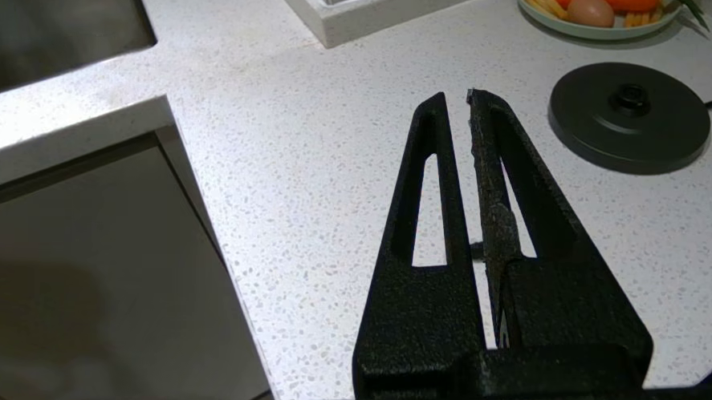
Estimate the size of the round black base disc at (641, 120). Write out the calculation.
True size ≈ 13.4 cm
Edges: (550, 100), (708, 136)
Apparent size = √((708 − 550)² + (136 − 100)²) = 162 px
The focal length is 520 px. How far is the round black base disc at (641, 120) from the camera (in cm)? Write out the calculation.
Distance from the camera = focal length × true size / apparent size = 520 × 13.4 / 162 = 43.0 cm
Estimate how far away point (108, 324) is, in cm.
66.9
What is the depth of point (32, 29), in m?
0.86
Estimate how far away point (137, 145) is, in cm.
55.2
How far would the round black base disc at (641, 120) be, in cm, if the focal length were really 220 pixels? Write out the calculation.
Distance from the camera = focal length × true size / apparent size = 220 × 13.4 / 162 = 18.2 cm
